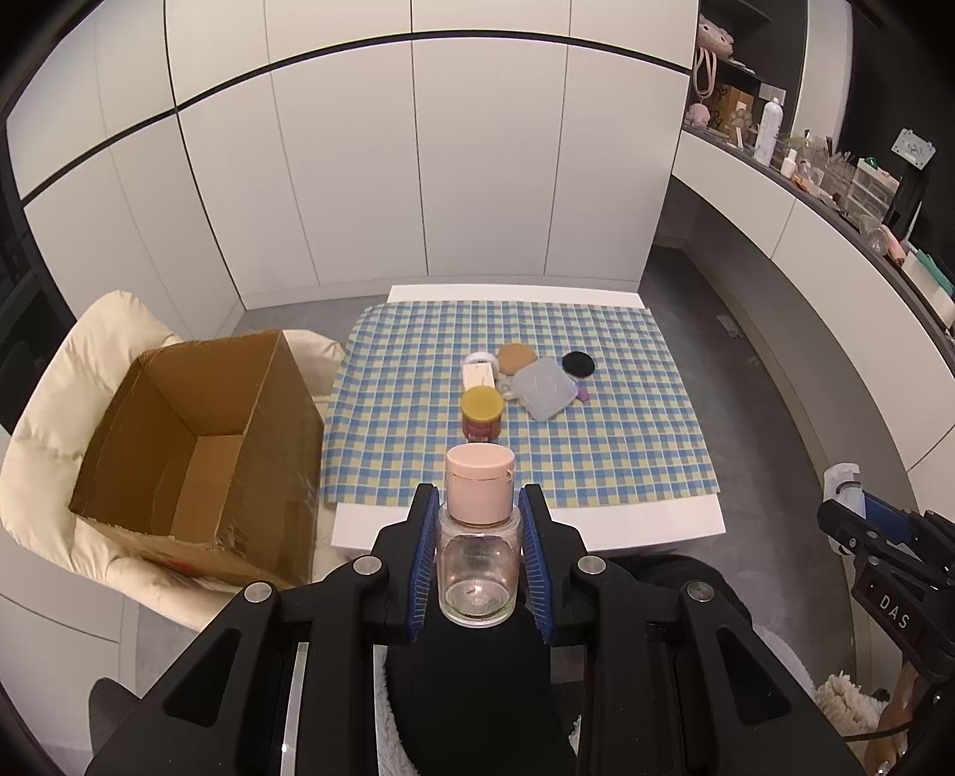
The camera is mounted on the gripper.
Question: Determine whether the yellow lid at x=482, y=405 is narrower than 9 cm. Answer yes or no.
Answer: yes

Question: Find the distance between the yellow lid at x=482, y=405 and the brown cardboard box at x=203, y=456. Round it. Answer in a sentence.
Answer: Measured point to point, the yellow lid at x=482, y=405 and the brown cardboard box at x=203, y=456 are 51 cm apart.

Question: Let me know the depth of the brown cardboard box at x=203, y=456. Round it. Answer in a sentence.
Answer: The camera sees the brown cardboard box at x=203, y=456 at a depth of 52 cm.

